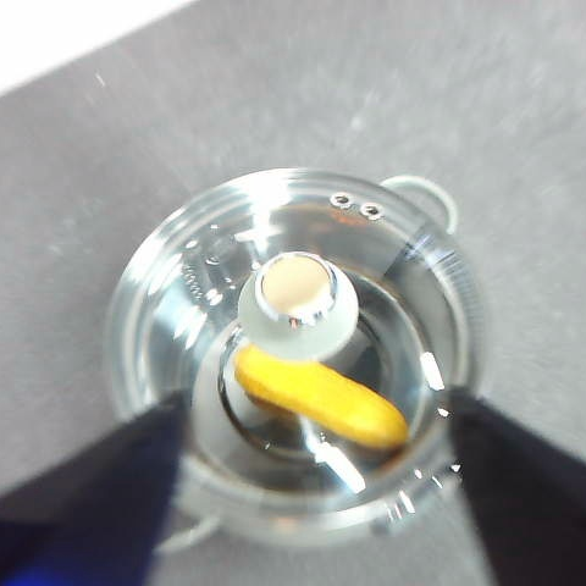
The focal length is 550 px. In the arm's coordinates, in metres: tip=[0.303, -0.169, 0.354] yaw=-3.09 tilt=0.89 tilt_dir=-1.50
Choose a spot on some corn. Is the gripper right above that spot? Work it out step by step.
Corn: pixel (320, 398)
Spot straight below the gripper: (332, 565)
Offset right in the picture ≈ -0.006 m
Offset up in the picture ≈ 0.093 m
Picture right, in the arm's axes = (cos(yaw), sin(yaw)) = (cos(-3.09), sin(-3.09)) = (-0.999, -0.052)
Picture up, in the arm's axes = (-sin(yaw), cos(yaw)) = (0.052, -0.999)
Move = offset right · picture right + offset up · picture up = -0.006 · (-0.999, -0.052) + 0.093 · (0.052, -0.999) = (0.011, -0.093) m
Target = tip + move = (0.303, -0.169) + (0.011, -0.093) = (0.314, -0.262) m
Length of the move = √(0.011² + (-0.093)²) = 0.094 m
Lined up (within 0.02 m)? 0.094 ≥ 0.02, so no
